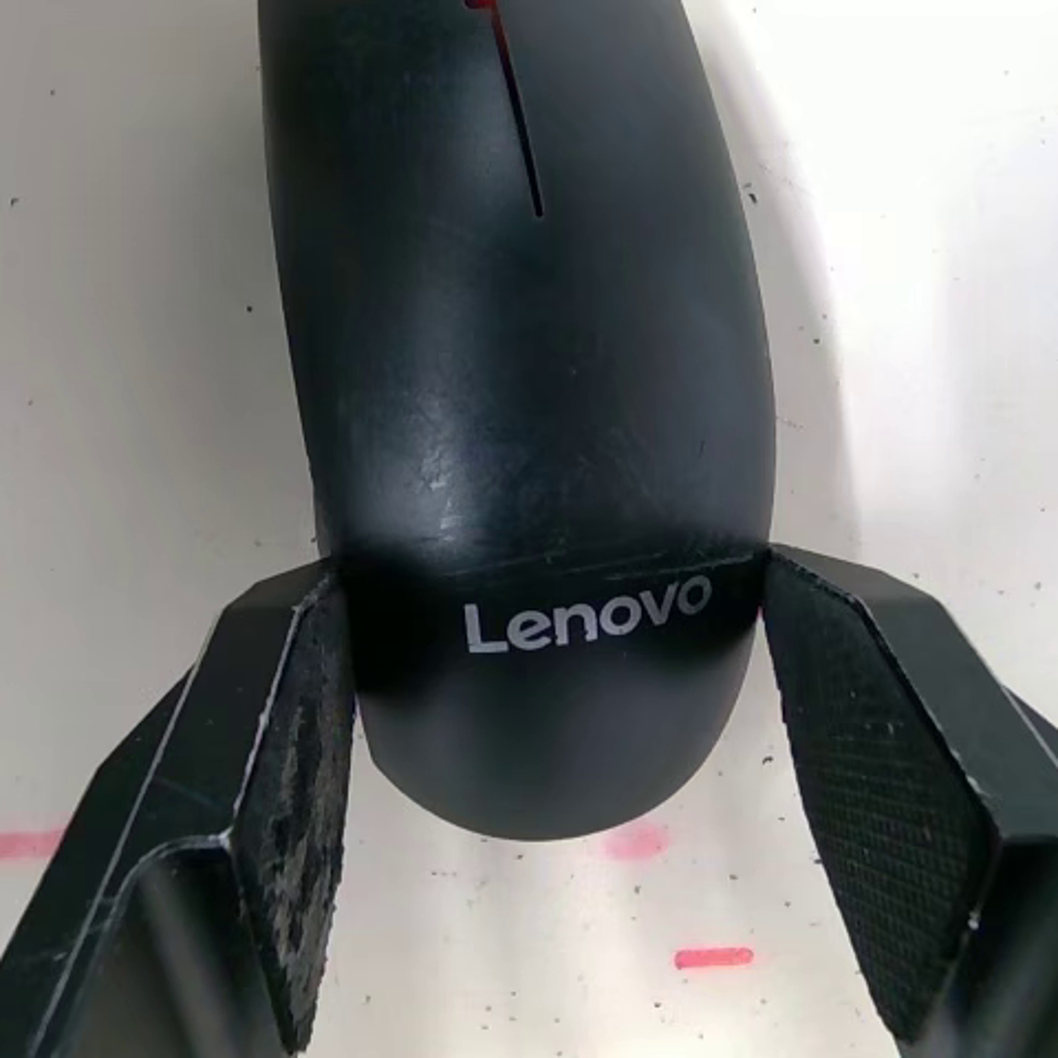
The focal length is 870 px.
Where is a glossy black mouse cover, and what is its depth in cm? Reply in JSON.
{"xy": [525, 309], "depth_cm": 8.6}
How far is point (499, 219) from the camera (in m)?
0.086
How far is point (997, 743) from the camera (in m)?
0.060
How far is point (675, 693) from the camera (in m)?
0.092
